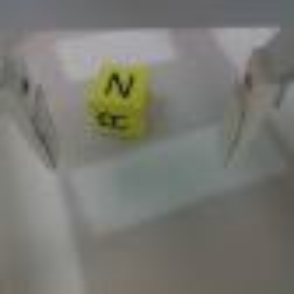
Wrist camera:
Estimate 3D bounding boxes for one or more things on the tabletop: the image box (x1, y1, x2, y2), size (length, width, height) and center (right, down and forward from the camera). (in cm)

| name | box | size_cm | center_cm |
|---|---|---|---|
| yellow letter cube | [88, 63, 150, 136] | [3.6, 3.6, 3.5] | [-1.6, -3.0, 25.4] |

